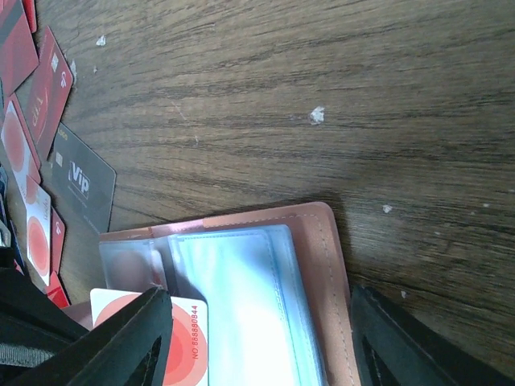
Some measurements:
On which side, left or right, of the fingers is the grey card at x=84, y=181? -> left
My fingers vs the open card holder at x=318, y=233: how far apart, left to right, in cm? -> About 1.8cm to the right, I think.
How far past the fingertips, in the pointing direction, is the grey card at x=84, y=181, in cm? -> 11.7cm from the fingertips.
